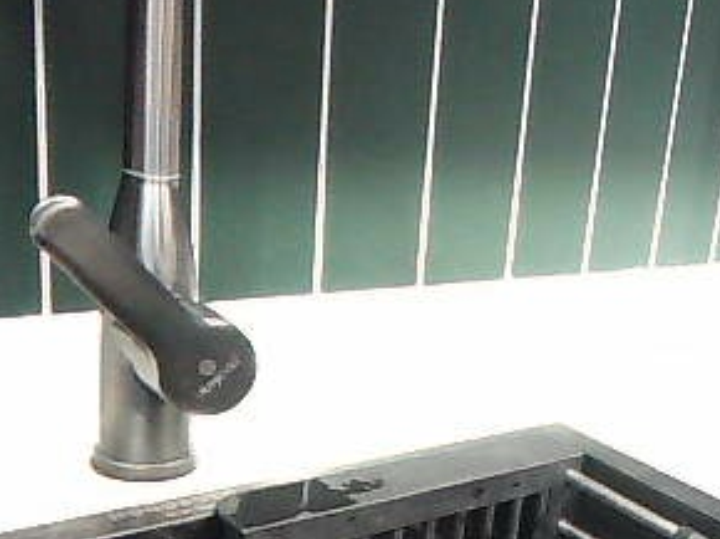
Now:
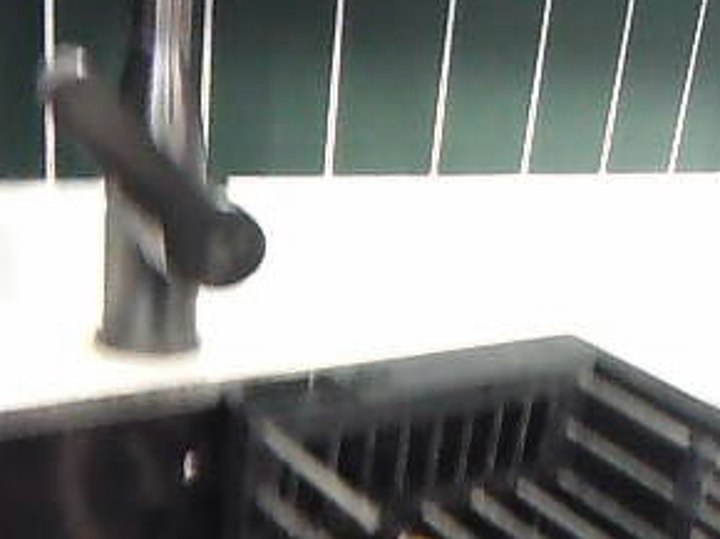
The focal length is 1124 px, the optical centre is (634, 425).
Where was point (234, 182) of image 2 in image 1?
[225, 304]
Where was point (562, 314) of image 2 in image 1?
[549, 405]
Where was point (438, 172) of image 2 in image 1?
[424, 283]
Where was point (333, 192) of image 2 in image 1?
[323, 308]
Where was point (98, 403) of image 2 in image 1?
[96, 519]
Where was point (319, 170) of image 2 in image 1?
[307, 288]
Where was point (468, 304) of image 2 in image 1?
[457, 405]
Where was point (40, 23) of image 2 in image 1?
[34, 163]
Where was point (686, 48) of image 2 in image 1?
[660, 148]
